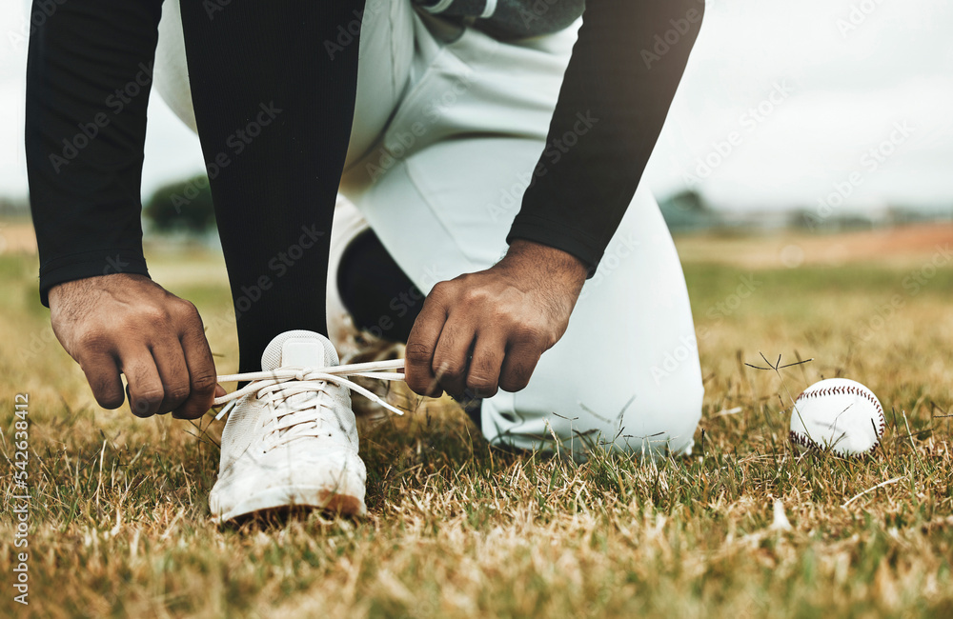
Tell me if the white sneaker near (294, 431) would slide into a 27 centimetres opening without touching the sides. yes
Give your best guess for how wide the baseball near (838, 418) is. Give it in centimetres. It measures about 7.6 centimetres.
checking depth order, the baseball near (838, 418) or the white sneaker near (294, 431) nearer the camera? I'd say the white sneaker.
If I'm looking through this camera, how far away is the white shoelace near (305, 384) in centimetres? Its depth is about 72.0 centimetres.
